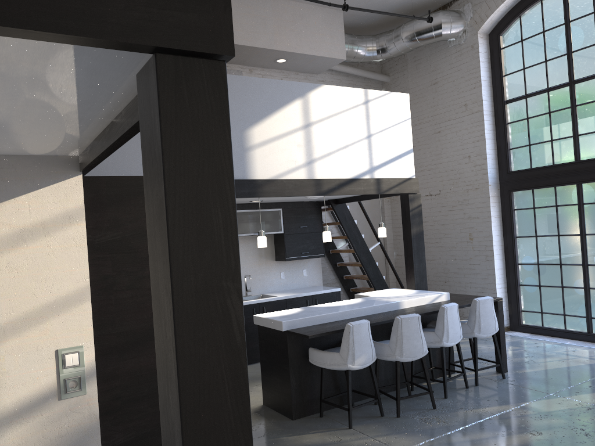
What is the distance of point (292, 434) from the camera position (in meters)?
4.61

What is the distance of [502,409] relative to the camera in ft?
15.9

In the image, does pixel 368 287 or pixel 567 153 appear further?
pixel 368 287

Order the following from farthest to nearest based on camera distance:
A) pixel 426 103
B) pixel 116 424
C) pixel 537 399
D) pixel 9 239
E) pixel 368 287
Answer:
pixel 368 287
pixel 426 103
pixel 537 399
pixel 116 424
pixel 9 239

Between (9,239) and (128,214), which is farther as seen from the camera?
(128,214)

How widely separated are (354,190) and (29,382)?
14.0 feet

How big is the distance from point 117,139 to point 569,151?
702 cm

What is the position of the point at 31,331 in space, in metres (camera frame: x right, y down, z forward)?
(-1.32, 0.50, 2.56)

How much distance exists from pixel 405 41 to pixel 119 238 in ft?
23.4

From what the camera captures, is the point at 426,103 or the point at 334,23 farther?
the point at 426,103

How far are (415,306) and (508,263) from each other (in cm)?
313

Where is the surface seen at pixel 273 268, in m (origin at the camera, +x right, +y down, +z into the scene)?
(-0.37, 0.60, 8.20)

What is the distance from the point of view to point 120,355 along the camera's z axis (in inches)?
112

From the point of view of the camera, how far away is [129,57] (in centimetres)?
133

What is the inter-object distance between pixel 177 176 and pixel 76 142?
1522 mm

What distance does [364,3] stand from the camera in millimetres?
8329

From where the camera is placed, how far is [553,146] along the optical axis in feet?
24.5

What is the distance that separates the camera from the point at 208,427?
109 cm

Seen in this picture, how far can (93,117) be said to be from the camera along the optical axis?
6.30 feet

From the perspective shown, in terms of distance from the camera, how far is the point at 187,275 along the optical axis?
108cm

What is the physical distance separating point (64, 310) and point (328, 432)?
2811mm

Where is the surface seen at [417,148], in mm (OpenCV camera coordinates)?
(2175, -1487, 9338)

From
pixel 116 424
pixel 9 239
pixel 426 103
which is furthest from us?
pixel 426 103
